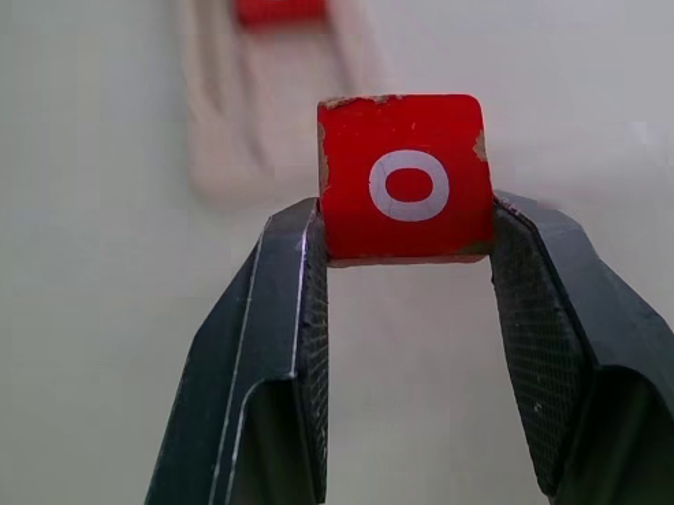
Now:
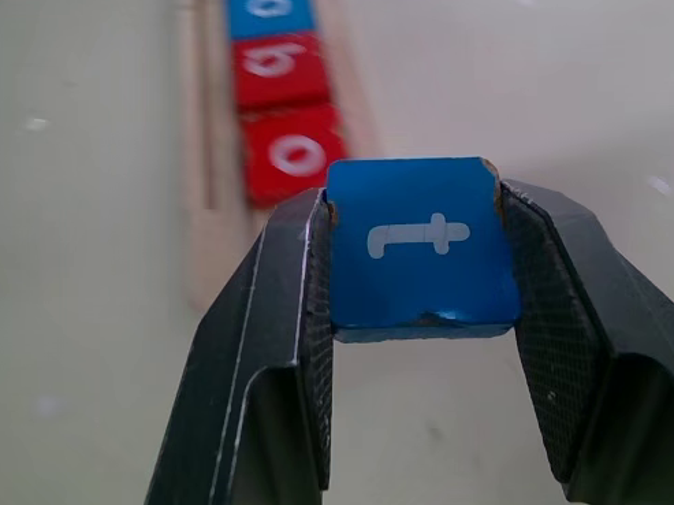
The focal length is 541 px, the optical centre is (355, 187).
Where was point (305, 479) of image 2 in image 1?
on the gripper
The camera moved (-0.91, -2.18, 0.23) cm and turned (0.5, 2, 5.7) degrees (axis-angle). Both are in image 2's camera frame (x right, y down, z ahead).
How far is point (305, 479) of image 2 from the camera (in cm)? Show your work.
Same point in image 1: it moves with the camera, so can't triangulate
Depth by eye ≈ 6.7 cm
